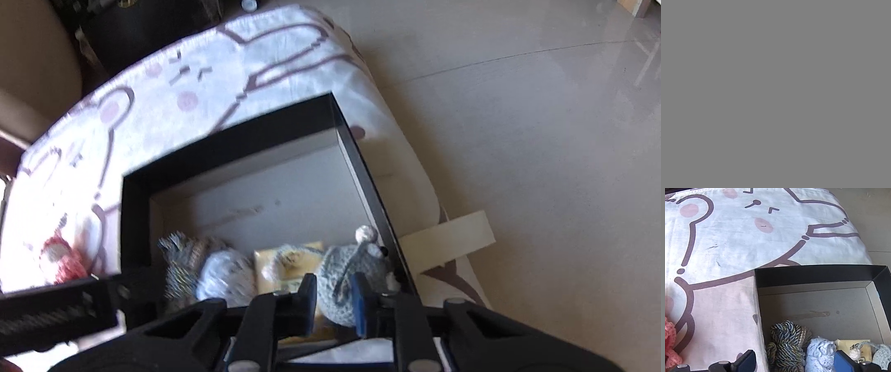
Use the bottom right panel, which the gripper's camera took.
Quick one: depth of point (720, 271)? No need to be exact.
12 in

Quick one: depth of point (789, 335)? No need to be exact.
9 in

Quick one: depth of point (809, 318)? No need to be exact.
10 in

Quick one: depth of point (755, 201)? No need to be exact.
16 in

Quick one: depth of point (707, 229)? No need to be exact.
13 in

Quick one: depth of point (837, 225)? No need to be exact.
15 in

